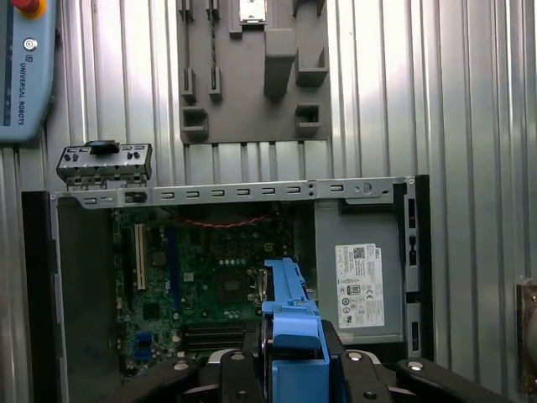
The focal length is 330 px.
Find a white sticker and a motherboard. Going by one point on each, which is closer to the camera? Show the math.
White sticker: at (358, 262), depth ≈ 30.7 cm
Motherboard: at (189, 281), depth ≈ 44.8 cm
Depths: 30.7 < 44.8
Closer to the camera: white sticker
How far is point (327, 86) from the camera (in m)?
0.461
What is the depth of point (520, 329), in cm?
47.2
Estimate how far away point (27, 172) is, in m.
0.460
